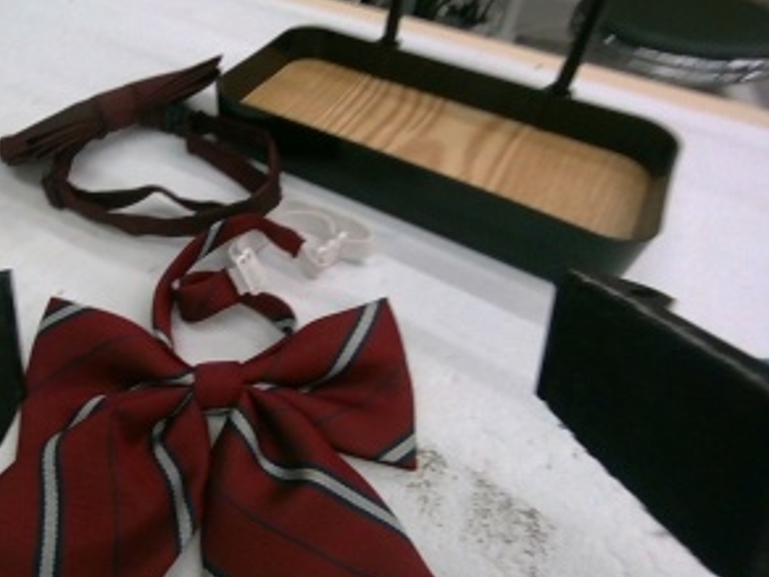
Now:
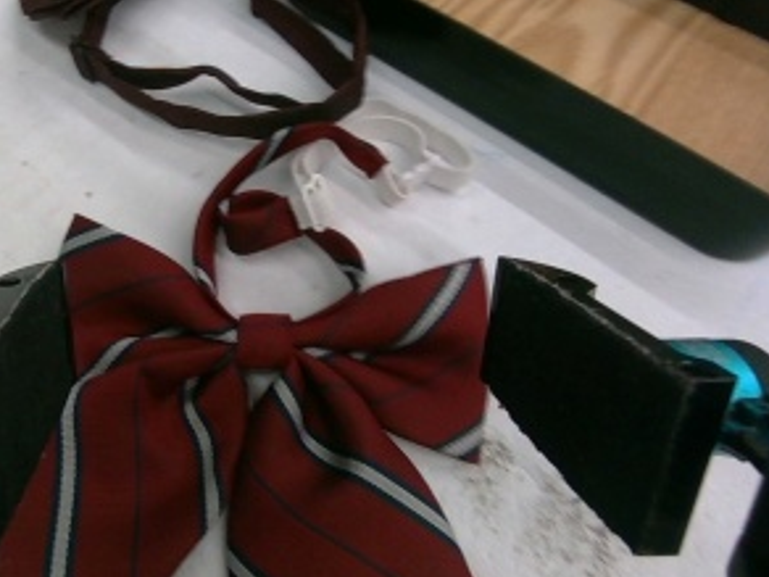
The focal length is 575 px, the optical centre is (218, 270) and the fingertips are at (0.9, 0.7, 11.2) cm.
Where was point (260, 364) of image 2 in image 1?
[217, 402]
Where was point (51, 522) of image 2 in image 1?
[35, 558]
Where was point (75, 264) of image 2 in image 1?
[50, 338]
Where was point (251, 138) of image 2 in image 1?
[194, 235]
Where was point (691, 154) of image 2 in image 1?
[541, 214]
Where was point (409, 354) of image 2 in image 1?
[343, 383]
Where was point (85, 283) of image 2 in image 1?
[60, 352]
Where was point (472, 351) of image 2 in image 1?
[395, 374]
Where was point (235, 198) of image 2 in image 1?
[184, 278]
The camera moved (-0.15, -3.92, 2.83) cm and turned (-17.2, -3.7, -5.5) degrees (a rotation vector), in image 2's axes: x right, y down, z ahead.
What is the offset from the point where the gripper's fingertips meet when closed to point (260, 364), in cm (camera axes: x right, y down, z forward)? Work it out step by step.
Match in image 1: (217, 402)
Lens distortion: small
With the camera's turn undone = (217, 402) rotated by (17.2, 3.7, 5.5) degrees = (250, 228)
Shift in y = 228 − 364 = -136 px
Pixels from centre = 228 − 270 = -42 px
Depth = (focal length × move down − pixels from centre × move ahead) ÷ shift = (575 × (-3.92) − (-42) × 2.83) ÷ (-136) = (-2254 − (-118.86)) ÷ (-136) = -2135.14 ÷ (-136) = 15.7 cm
Right of the camera = (x − centre x) × depth ÷ focal length = (260 − 218) × 15.7 ÷ 575 = 1.1 cm
Down from the camera = (y − centre y) × depth ÷ focal length = (364 − 270) × 15.7 ÷ 575 = 2.6 cm
From the fingertips = (right, down, depth) − fingertips = (1.1, 2.6, 15.7) − (0.9, 0.7, 11.2) = (0.2, 1.9, 4.5) cm
Between the fingers? no
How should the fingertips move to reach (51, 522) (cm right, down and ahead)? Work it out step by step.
Match in image 1: (35, 558)
Lens distortion: small
With the camera's turn undone = (35, 558) rotated by (17.2, 3.7, 5.5) degrees = (74, 348)
Shift in y = 348 − 522 = -174 px
Pixels from centre = 348 − 270 = 78 px
Depth = (focal length × move down − pixels from centre × move ahead) ÷ shift = (575 × (-3.92) − 78 × 2.83) ÷ (-174) = (-2254 − 220.74) ÷ (-174) = -2474.74 ÷ (-174) = 14.2 cm
Right of the camera = (x − centre x) × depth ÷ focal length = (51 − 218) × 14.2 ÷ 575 = -4.1 cm
Down from the camera = (y − centre y) × depth ÷ focal length = (522 − 270) × 14.2 ÷ 575 = 6.2 cm
From the fingertips = (right, down, depth) − fingertips = (-4.1, 6.2, 14.2) − (0.9, 0.7, 11.2) = (-5.0, 5.5, 3.0) cm
Between the fingers? no
